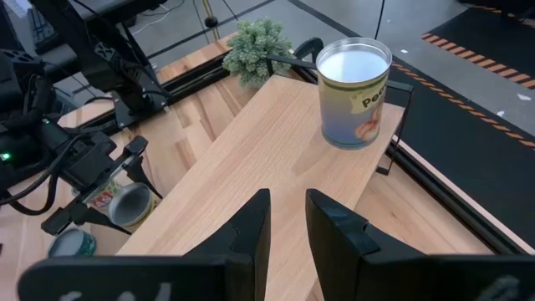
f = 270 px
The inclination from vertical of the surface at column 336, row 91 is 3°.
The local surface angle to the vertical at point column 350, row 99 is 1°.
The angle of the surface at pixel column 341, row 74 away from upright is 88°.
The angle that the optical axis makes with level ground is 52°.
